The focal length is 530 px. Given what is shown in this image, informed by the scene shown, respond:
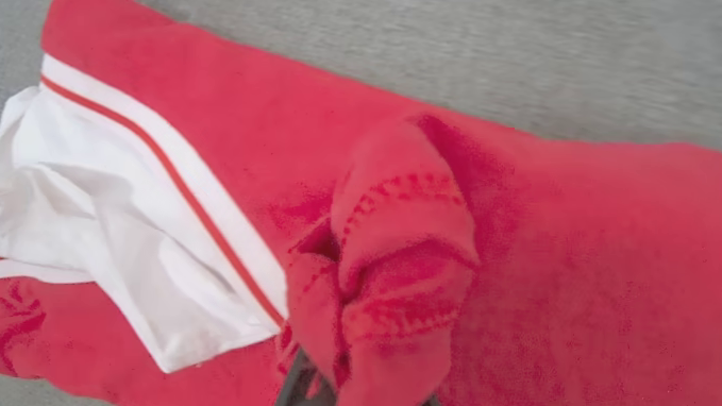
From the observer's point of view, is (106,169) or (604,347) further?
(106,169)

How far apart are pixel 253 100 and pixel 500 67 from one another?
3.53 inches

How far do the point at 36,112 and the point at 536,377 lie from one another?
205 millimetres

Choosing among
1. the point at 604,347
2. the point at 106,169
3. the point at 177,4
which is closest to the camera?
the point at 604,347

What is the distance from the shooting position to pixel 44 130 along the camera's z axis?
20.2 centimetres

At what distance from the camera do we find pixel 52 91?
0.670 ft

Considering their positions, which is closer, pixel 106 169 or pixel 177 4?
pixel 106 169

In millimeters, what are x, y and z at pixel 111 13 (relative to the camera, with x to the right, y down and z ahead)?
(-101, -76, 213)

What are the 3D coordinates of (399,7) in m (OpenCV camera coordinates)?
(0.015, -0.076, 0.212)

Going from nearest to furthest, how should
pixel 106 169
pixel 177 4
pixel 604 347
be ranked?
pixel 604 347
pixel 106 169
pixel 177 4

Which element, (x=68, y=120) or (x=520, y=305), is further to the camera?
(x=68, y=120)

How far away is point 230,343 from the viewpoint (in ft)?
0.570

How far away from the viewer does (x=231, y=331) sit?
0.173 meters

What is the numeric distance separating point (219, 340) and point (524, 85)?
5.44 inches

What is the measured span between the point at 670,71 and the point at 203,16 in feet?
0.614

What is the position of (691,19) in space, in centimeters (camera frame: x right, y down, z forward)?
(11.0, -6.1, 18.1)

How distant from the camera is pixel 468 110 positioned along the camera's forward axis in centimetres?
19.4

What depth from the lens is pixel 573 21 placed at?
19.2 centimetres

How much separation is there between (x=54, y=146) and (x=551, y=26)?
0.189 m

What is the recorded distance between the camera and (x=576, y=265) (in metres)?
0.157

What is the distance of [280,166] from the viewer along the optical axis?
0.180m

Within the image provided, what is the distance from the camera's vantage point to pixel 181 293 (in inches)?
6.97

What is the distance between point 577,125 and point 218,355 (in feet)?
0.491
